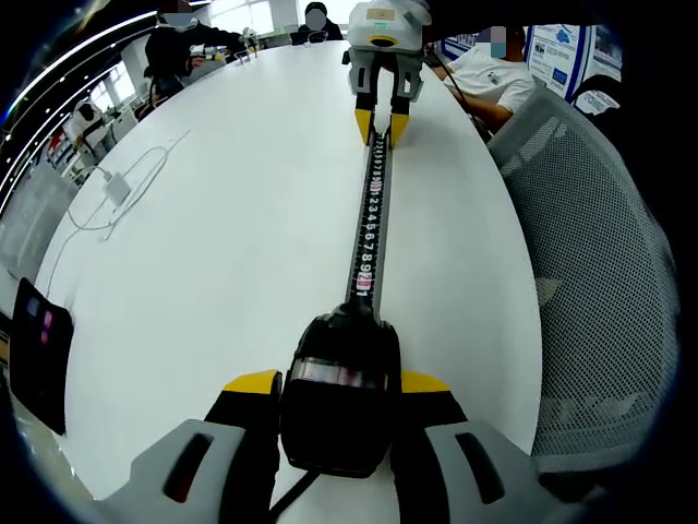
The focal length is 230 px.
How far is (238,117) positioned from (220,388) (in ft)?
1.570

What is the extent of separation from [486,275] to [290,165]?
25.4 centimetres

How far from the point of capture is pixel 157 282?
0.191m

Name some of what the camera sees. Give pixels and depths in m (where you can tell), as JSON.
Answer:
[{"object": "blade", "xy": [370, 224], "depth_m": 0.206}, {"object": "black tape measure case", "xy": [340, 394]}, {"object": "grey mesh chair", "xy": [588, 284]}]

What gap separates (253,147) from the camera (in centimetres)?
29.4

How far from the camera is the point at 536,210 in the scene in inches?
8.42

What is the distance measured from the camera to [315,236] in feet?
0.689

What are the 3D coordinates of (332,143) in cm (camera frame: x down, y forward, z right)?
(-16.8, 28.6, -1.7)

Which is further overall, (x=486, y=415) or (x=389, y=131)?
(x=389, y=131)

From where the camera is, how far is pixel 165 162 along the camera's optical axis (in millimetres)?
317

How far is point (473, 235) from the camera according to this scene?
0.685 ft

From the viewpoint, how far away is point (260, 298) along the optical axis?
0.182 meters

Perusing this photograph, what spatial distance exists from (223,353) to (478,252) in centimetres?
24.7

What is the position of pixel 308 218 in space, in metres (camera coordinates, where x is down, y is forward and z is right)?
(-0.046, 0.221, -0.035)

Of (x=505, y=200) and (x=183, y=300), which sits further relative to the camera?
(x=505, y=200)

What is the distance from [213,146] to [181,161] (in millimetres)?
68

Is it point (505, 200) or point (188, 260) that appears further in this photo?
point (505, 200)

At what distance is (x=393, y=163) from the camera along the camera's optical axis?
26.1 cm
